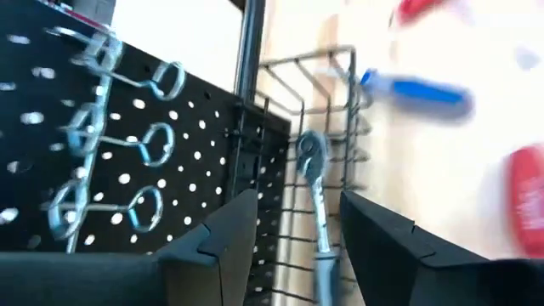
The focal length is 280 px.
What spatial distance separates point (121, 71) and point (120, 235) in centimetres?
11.0

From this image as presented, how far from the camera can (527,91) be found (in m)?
0.214

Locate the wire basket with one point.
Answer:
[331,153]

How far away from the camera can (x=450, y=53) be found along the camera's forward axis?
0.833 feet

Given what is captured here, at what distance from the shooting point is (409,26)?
0.284 m

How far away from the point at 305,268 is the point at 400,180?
0.131 m

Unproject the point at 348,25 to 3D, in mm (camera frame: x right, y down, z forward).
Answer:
(89, -157, 331)

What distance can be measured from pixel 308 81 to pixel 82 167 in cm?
26.4

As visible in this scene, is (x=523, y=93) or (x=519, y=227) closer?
(x=519, y=227)

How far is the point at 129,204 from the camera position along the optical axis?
0.186m

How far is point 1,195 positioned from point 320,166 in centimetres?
22.0

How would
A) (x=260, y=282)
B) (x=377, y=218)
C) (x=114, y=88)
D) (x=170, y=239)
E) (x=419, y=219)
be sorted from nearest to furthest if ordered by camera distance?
(x=377, y=218) → (x=114, y=88) → (x=170, y=239) → (x=419, y=219) → (x=260, y=282)

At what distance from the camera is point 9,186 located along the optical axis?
142 millimetres

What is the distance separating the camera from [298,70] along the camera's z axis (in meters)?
0.362

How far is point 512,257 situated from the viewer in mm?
198

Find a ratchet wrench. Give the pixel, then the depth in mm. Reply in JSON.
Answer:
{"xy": [320, 210], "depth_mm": 252}

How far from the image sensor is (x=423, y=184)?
0.244 metres

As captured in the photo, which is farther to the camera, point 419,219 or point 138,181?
point 419,219

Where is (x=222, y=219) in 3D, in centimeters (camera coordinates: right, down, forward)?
(-1.5, 1.8, 7.7)
